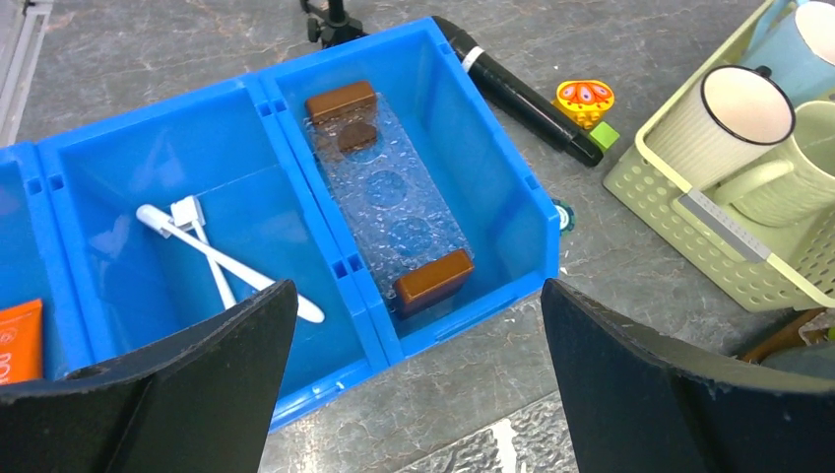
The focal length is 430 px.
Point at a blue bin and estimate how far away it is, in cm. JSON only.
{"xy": [496, 199], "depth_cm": 35.7}
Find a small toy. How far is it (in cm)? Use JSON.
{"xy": [584, 101], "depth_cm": 44.3}
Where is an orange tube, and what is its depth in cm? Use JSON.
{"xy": [22, 357], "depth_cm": 31.7}
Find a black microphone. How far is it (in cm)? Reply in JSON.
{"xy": [505, 91], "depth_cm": 44.1}
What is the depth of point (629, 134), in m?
0.474
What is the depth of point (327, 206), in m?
0.289
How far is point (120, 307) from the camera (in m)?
0.270
